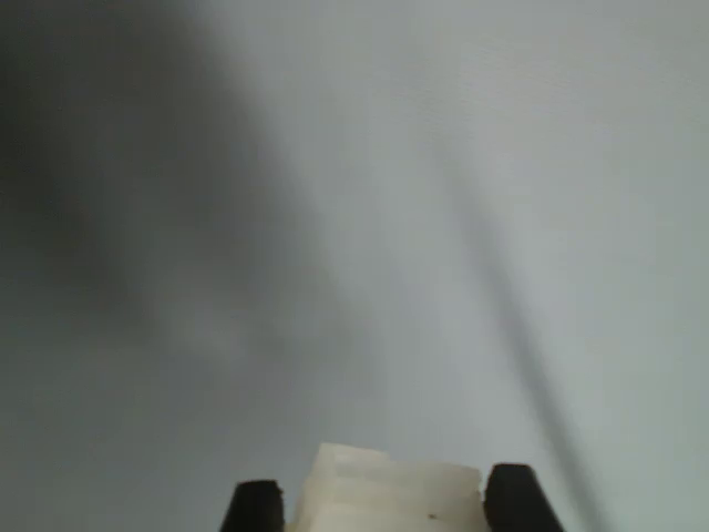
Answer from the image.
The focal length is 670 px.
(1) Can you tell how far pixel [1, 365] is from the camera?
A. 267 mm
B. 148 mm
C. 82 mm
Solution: B. 148 mm
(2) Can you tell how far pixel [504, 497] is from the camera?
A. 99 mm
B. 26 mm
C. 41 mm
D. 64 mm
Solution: A. 99 mm
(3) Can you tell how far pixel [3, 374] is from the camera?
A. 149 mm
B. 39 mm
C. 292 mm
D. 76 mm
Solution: A. 149 mm
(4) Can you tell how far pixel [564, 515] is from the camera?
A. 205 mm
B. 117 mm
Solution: A. 205 mm
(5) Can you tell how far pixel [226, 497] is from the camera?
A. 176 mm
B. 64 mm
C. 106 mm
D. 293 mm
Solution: A. 176 mm
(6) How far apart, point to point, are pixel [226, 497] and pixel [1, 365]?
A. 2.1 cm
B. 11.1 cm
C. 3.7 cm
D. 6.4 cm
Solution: D. 6.4 cm
